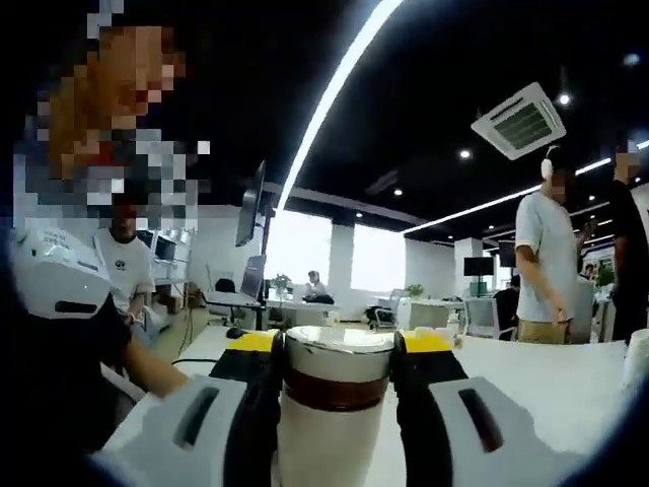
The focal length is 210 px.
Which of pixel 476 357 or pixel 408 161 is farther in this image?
pixel 408 161

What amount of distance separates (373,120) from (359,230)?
3.19 meters

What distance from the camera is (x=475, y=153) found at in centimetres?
247.1

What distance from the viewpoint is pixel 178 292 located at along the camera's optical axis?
2.87 meters

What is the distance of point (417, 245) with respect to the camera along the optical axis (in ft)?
18.05

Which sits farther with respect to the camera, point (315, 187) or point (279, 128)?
point (315, 187)

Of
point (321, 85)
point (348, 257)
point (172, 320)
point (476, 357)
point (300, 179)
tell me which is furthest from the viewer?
point (348, 257)

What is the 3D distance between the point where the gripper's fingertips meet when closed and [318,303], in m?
2.25

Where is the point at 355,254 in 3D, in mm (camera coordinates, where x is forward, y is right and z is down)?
(5058, 476, 408)

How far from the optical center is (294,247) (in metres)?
4.70

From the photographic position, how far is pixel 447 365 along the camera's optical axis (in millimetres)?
68

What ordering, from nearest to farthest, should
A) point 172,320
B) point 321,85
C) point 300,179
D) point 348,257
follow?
point 321,85 < point 172,320 < point 300,179 < point 348,257

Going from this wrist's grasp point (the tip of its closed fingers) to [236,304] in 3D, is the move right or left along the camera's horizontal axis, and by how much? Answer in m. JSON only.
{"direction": "left", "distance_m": 0.469}

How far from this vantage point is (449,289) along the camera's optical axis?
5.26m

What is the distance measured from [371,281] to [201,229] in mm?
4130

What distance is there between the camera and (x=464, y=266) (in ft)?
10.88

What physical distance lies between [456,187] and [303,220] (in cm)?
338.8

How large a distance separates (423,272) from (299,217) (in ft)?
11.36

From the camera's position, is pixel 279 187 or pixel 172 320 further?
pixel 279 187

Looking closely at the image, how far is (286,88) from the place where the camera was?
6.392ft

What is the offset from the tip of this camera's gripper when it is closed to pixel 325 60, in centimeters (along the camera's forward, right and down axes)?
(145.2, -11.4, -180.1)

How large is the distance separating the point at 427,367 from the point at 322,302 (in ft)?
8.07

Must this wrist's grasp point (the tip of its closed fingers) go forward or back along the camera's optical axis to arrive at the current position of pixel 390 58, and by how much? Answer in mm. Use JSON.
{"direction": "forward", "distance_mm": 1328}

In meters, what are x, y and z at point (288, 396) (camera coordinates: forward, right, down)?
(0.084, -0.024, 0.080)

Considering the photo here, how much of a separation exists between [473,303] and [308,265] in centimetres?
350.4

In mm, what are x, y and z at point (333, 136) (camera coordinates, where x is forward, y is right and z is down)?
(2760, -31, -1403)

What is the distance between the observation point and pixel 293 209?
4936 millimetres
